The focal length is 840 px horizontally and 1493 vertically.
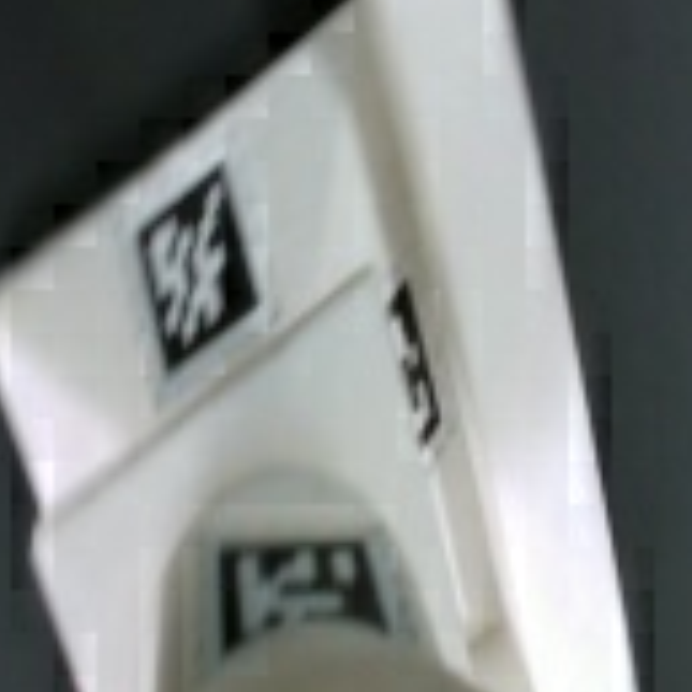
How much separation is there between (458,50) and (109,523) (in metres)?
0.078

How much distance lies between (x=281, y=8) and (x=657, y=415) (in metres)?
0.105

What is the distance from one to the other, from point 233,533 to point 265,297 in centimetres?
5.1

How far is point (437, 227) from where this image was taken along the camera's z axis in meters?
0.160

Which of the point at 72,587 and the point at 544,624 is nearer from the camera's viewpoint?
the point at 72,587

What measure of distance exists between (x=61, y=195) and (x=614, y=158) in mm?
122

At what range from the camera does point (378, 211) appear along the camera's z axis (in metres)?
0.171

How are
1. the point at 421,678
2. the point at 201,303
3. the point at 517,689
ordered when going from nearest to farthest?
the point at 421,678
the point at 201,303
the point at 517,689

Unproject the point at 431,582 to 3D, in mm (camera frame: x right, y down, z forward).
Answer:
(14, 21, 133)

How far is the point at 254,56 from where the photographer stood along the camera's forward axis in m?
0.179

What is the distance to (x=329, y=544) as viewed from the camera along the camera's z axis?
113 mm

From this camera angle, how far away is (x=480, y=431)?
16.7cm

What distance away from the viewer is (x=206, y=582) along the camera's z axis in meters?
0.107

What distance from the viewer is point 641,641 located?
214mm

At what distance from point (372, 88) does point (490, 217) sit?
2.9cm

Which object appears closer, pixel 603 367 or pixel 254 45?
pixel 254 45

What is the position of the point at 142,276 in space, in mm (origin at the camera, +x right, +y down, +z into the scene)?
(-40, -8, 166)

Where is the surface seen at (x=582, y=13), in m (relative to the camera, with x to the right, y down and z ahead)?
(0.052, -0.041, 0.190)

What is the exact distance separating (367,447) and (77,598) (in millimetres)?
45

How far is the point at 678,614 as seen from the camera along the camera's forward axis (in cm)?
21.5

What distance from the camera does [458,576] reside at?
0.190 meters

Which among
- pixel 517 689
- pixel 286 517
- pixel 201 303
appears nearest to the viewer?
pixel 286 517

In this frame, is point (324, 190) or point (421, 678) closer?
point (421, 678)
